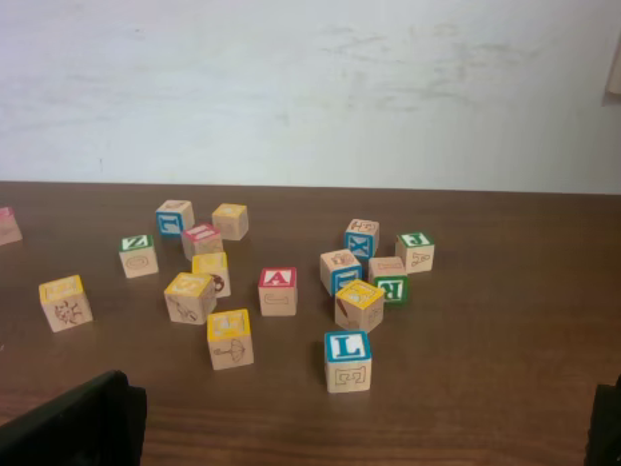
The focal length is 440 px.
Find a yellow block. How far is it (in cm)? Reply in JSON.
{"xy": [229, 325], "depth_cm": 32.2}
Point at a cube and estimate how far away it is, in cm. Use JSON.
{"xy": [64, 305], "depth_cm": 35.5}
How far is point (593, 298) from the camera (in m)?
0.409
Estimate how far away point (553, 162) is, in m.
0.615
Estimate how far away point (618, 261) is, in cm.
46.8
